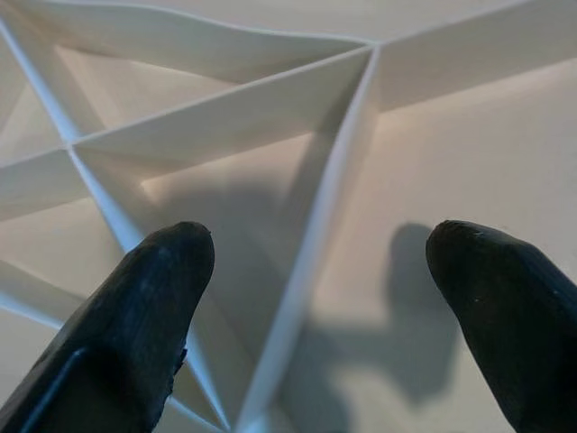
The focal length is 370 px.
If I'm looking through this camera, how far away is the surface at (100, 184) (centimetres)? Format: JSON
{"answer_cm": 12.1}

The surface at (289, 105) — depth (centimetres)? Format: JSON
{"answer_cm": 11.1}

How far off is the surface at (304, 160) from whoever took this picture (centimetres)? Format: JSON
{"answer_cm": 12.4}

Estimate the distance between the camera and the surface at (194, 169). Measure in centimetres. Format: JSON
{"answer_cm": 13.9}

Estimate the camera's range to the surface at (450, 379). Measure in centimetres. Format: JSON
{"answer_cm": 10.1}

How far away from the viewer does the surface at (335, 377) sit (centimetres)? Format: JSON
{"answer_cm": 11.0}

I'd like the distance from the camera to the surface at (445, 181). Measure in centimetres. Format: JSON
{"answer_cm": 11.4}

